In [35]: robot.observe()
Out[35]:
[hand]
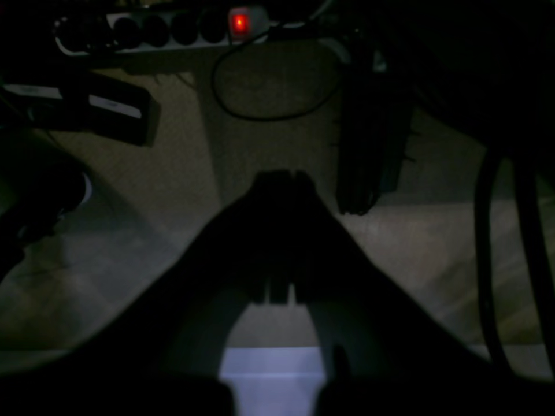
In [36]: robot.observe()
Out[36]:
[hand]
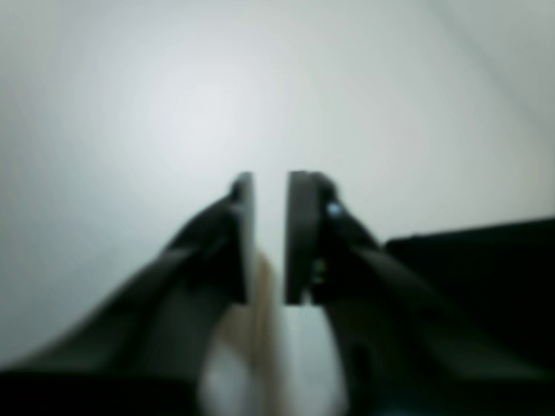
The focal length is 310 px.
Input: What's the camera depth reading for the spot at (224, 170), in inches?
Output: 6.2
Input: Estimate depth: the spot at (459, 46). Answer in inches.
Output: 8.5
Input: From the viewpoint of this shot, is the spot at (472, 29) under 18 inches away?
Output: yes
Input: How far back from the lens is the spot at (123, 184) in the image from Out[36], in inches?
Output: 5.7
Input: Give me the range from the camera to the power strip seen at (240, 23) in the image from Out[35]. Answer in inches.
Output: 17.0
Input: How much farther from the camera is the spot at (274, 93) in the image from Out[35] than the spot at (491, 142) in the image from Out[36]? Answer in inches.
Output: 15.0
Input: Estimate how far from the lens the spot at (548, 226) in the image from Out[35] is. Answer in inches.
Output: 32.2
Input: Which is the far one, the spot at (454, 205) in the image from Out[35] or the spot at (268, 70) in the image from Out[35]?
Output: spot at (454, 205) in the image from Out[35]
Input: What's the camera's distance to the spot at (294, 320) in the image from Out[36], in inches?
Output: 6.1
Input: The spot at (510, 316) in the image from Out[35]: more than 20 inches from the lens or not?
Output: yes
